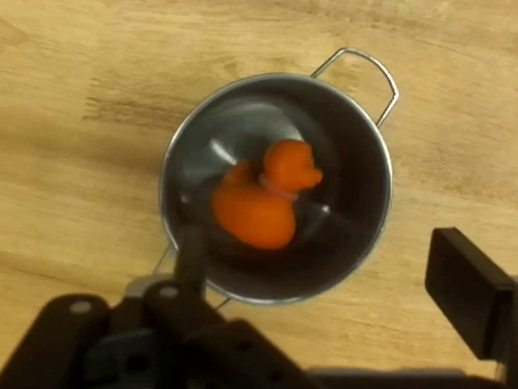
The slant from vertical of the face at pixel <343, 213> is 24°.
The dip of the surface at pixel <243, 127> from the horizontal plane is 5°.
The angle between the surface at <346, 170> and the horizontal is 63°.
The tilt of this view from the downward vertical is 12°.
